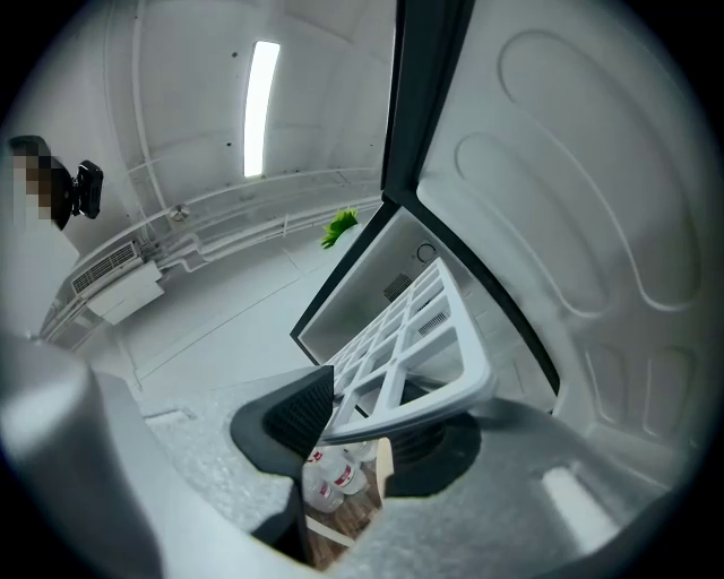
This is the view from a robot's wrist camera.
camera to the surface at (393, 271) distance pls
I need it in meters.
0.447 m

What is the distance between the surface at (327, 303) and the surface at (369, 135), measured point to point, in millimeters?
4251 mm

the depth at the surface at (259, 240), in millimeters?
2075 mm

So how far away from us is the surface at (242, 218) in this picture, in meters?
2.216 m

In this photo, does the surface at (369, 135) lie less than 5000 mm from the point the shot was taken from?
yes

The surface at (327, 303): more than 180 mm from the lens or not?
yes

